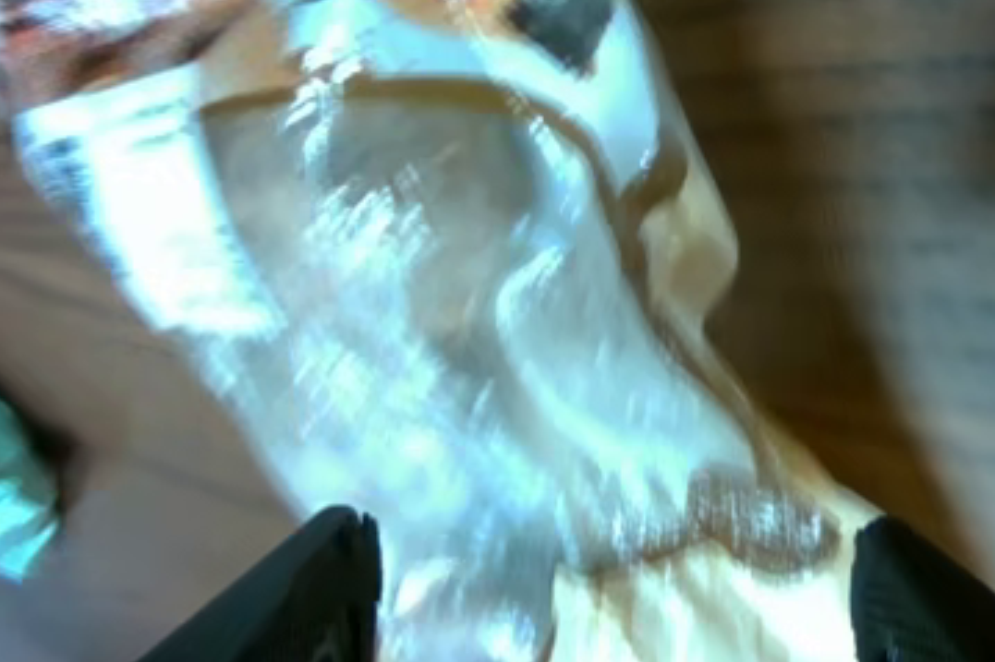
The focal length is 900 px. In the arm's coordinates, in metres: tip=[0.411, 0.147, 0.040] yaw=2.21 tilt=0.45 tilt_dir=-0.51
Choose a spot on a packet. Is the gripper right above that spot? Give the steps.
Packet: at (306, 54)
Spot straight below the gripper: (734, 368)
Error right in the image ≈ -0.056 m
Error up in the image ≈ 0.038 m
Image right, in the arm's axes = (cos(yaw), sin(yaw)) = (cos(2.21), sin(2.21)) = (-0.597, 0.803)
Image up, in the arm's axes = (-sin(yaw), cos(yaw)) = (-0.803, -0.597)
Move = error right × image right + error up × image up = -0.056 × (-0.597, 0.803) + 0.038 × (-0.803, -0.597) = (0.003, -0.068) m
New position = tip + move = (0.411, 0.147) + (0.003, -0.068) = (0.414, 0.079) m
Distance to move = √(0.003² + (-0.068)²) = 0.068 m
Lined up (within 0.02 m)? 0.068 ≥ 0.02, so no
